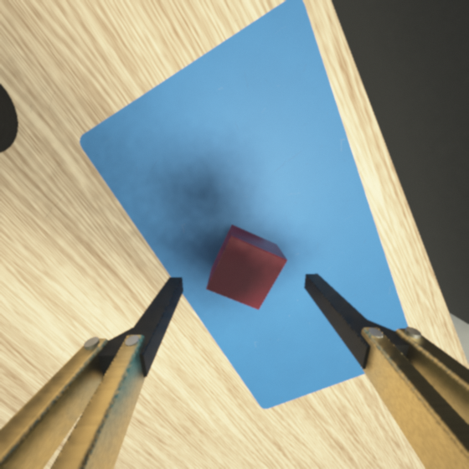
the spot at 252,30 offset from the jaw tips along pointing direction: 6.6 cm.
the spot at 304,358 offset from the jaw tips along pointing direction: 6.6 cm.
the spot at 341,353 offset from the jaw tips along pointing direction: 6.5 cm.
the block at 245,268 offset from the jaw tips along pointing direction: 2.6 cm.
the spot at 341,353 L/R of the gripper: Right.
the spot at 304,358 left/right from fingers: Right: 8.3 cm.
